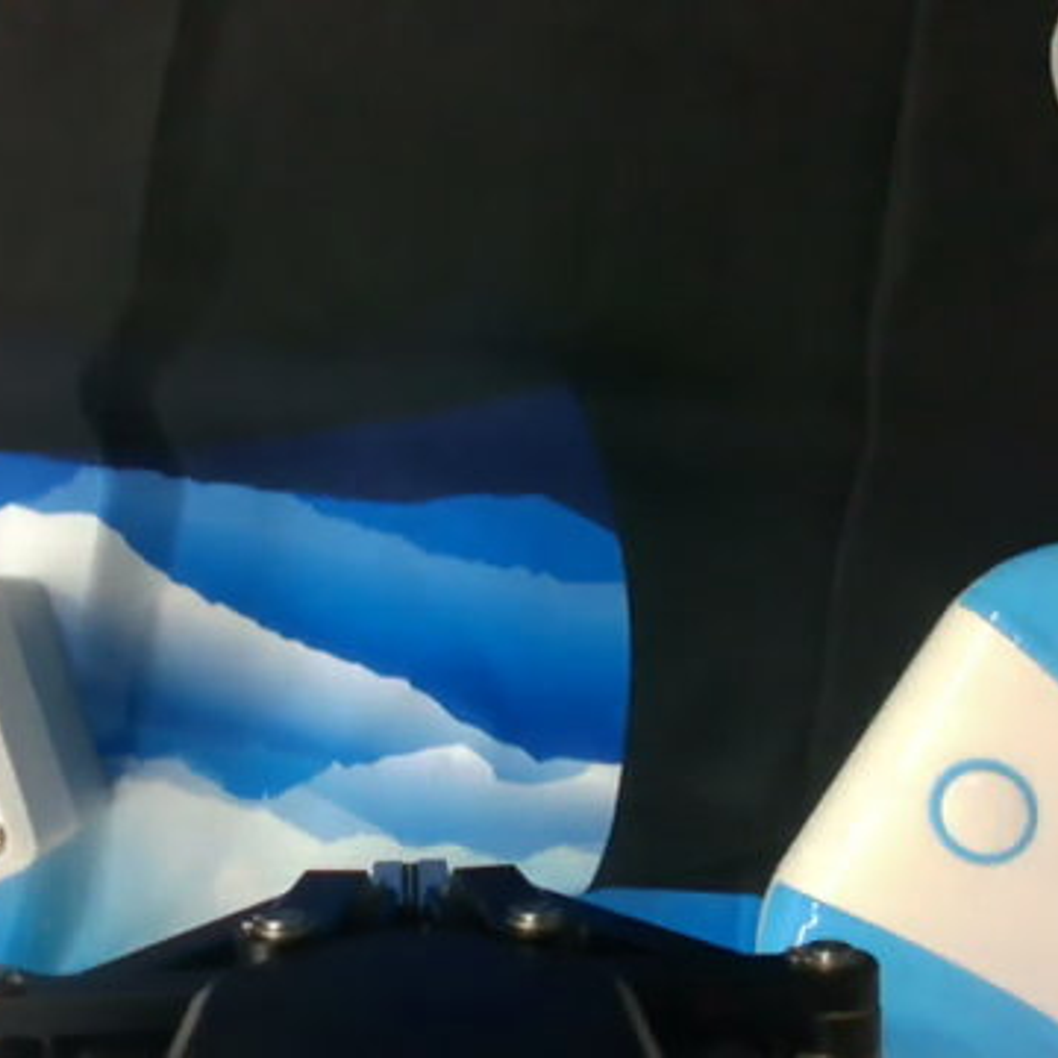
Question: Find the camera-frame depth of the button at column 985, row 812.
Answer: Its depth is about 34 centimeters.

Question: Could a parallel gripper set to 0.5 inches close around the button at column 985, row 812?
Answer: Nope

